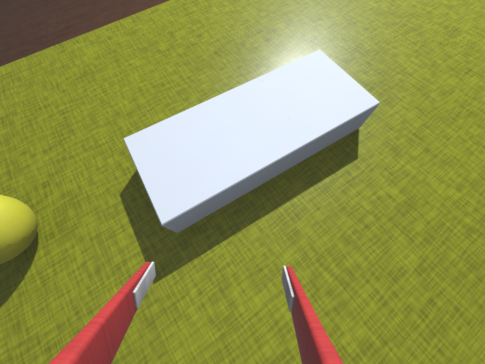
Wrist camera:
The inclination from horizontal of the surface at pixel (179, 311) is 0°.
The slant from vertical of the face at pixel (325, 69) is 90°.
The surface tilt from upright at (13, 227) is 12°.
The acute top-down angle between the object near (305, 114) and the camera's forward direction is 60°.
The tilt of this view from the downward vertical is 22°.
